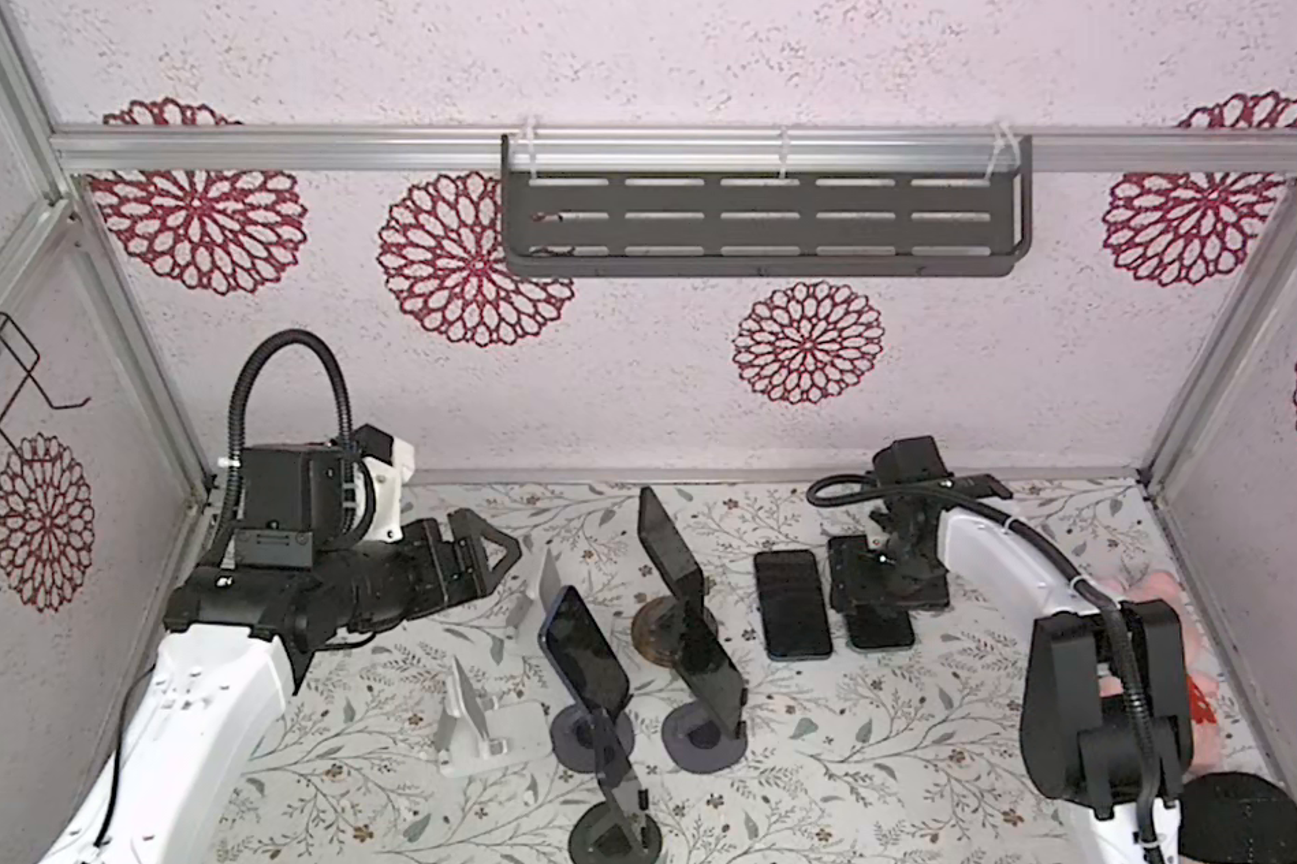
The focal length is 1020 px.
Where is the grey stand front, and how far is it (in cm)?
(611, 845), 91.4 cm
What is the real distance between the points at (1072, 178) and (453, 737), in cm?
81.5
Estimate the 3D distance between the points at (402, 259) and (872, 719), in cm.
67.6
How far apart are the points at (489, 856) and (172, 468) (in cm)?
64.8
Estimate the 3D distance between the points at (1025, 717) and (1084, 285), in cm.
59.7
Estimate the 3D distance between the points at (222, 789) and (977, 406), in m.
0.992
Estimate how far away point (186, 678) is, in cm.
53.6
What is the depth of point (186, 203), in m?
1.001
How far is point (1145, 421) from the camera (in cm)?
123.7
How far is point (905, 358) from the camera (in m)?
1.169
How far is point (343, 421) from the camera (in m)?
0.733
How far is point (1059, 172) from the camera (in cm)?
99.6
